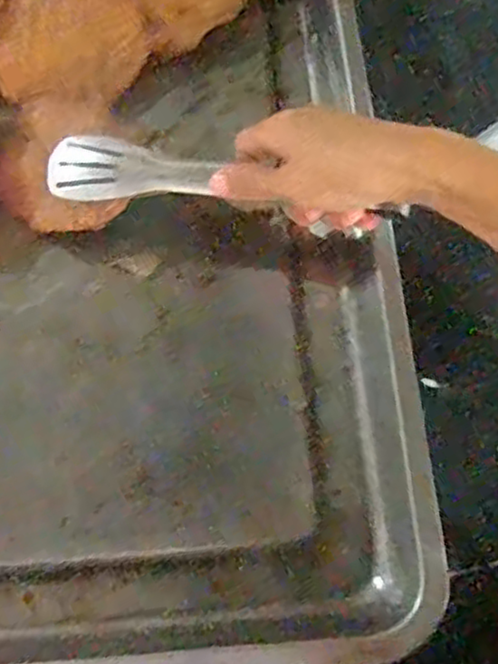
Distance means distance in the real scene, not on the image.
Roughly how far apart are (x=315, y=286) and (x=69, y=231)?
0.16m

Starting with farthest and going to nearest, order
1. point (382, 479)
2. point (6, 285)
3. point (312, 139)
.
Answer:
point (6, 285) → point (382, 479) → point (312, 139)

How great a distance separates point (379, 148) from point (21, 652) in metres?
0.32

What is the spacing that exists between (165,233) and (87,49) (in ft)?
0.46

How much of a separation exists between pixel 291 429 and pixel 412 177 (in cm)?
17.1

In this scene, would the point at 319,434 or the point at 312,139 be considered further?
the point at 319,434

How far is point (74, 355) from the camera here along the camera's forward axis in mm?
448

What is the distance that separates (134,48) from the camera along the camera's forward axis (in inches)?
18.81

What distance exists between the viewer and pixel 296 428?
1.403ft

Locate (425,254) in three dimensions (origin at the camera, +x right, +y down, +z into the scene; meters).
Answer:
(0.114, -0.050, 0.454)

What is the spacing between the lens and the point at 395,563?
15.12 inches

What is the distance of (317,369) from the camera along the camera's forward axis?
1.434ft

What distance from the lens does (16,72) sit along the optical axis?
0.46 metres

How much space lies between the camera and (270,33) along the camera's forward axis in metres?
0.50

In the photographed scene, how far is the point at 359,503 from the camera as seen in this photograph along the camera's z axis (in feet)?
1.33

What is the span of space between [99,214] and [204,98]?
0.12 meters

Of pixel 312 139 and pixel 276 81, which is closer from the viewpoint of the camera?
pixel 312 139

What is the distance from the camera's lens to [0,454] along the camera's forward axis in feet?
1.43

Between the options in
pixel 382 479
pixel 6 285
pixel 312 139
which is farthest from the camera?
pixel 6 285

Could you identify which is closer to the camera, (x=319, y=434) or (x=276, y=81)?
(x=319, y=434)

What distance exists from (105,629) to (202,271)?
0.22 m

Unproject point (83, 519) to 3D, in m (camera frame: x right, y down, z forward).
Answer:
(-0.097, 0.109, 0.419)

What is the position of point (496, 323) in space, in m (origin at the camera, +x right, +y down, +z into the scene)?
(0.157, -0.005, 0.449)
